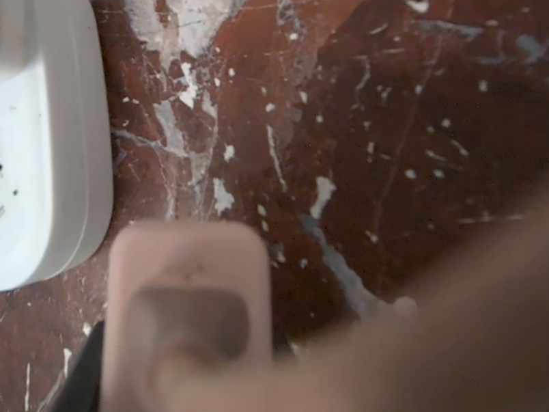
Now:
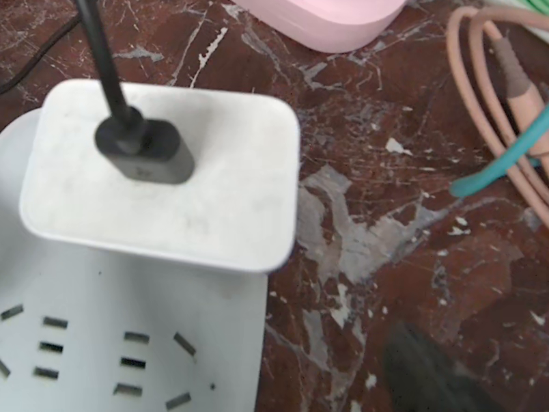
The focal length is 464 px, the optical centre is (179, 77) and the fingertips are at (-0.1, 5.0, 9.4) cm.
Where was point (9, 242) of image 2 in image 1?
out of view
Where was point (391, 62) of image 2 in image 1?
out of view
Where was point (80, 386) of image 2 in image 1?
out of view
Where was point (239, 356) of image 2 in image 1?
[28, 157]
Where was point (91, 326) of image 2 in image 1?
out of view
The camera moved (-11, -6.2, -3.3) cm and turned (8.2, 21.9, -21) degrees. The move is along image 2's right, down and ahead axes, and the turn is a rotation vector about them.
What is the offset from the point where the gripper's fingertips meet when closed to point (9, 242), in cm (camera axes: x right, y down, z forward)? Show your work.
Match in image 1: out of view, so can't triangulate
Depth by eye ≈ 14.8 cm
Right of the camera ≈ -5.4 cm
Down from the camera ≈ 4.9 cm
From the fingertips = (right, down, depth) - fingertips = (-5.4, 4.9, 14.8) - (-0.1, 5.0, 9.4) = (-5.3, -0.1, 5.4) cm
Between the fingers? no
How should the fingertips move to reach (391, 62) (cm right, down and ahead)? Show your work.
Match in image 1: out of view, so can't triangulate
Depth by eye ≈ 18.7 cm
Right of the camera = (x - centre x) * depth / focal length = (391 - 179) * 18.7 / 464 = 8.5 cm
Down from the camera = (y - centre y) * depth / focal length = (62 - 77) * 18.7 / 464 = -0.6 cm
From the fingertips = (right, down, depth) - fingertips = (8.5, -0.6, 18.7) - (-0.1, 5.0, 9.4) = (8.6, -5.6, 9.3) cm
Between the fingers? no
